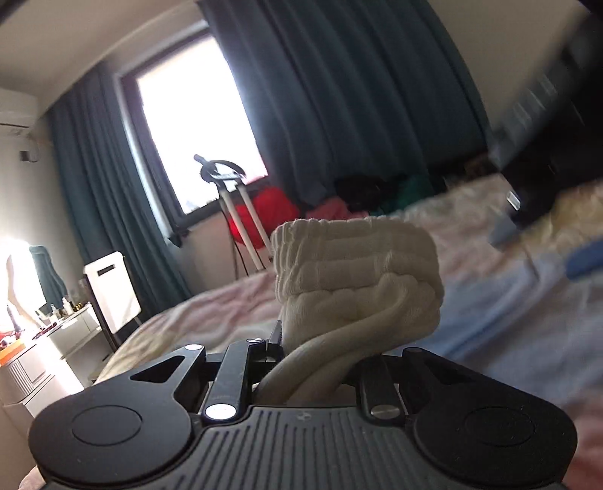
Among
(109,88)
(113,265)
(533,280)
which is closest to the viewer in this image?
(533,280)

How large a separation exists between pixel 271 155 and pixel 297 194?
279mm

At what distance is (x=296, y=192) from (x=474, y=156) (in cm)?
122.8

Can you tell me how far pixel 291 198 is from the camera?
157.5 centimetres

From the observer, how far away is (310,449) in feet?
0.159

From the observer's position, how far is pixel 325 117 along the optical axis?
1.520m

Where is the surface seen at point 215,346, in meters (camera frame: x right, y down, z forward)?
(-0.154, 0.142, 0.448)

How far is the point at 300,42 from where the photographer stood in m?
1.379

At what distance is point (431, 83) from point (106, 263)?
2.213 meters

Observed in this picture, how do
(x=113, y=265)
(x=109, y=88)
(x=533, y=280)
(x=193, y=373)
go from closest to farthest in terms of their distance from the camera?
(x=193, y=373) < (x=533, y=280) < (x=113, y=265) < (x=109, y=88)

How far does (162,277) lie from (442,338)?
1805 mm

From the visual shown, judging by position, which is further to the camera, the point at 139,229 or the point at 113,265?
the point at 139,229

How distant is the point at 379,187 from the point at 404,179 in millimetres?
140

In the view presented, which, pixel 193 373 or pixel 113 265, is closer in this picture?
pixel 193 373

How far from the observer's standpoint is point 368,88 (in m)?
1.456

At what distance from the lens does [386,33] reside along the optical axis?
1.350 m

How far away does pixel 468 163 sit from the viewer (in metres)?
1.500

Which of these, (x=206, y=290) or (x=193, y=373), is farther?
(x=206, y=290)

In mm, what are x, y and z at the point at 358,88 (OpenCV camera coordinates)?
(322, -1068, 1461)

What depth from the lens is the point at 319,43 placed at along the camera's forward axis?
138.1 centimetres

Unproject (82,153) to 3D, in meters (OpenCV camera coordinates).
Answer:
(-1.667, -0.816, 1.482)

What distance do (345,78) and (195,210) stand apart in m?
1.291

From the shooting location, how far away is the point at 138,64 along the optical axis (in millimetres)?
1509
